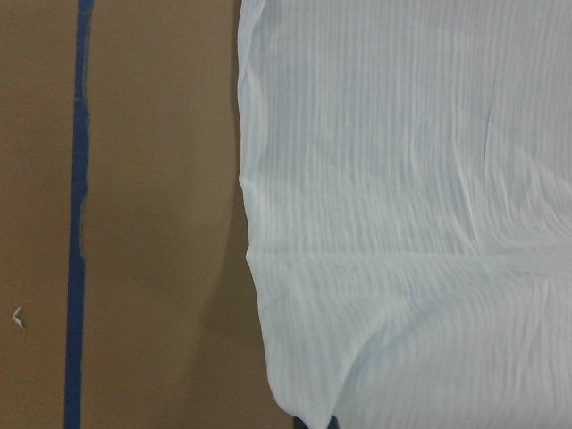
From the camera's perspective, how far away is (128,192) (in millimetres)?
261

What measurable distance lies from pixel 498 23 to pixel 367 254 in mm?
182

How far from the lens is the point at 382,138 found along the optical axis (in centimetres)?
27.7

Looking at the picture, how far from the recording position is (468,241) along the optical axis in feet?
0.924

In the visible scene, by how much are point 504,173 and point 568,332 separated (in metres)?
0.119

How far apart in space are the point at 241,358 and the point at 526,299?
0.195 meters

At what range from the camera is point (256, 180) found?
0.269 m

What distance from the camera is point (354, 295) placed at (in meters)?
0.273

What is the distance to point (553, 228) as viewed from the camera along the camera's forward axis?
0.286 meters

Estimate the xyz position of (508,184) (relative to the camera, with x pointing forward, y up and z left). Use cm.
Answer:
(28.4, 2.2, -15.2)

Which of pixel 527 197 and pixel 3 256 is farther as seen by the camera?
pixel 527 197

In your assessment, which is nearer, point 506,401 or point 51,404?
point 51,404

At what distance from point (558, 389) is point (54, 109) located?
14.94 inches

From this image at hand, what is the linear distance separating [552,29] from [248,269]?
0.875ft

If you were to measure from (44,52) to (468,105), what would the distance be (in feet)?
0.907

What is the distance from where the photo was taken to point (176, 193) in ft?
0.868

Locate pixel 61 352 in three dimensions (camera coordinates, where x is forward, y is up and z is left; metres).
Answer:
(0.256, -0.084, 0.139)

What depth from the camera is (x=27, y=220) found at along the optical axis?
0.255 metres

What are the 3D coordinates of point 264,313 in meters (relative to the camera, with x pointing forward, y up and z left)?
(0.268, -0.062, 0.014)

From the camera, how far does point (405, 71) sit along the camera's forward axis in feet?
0.912
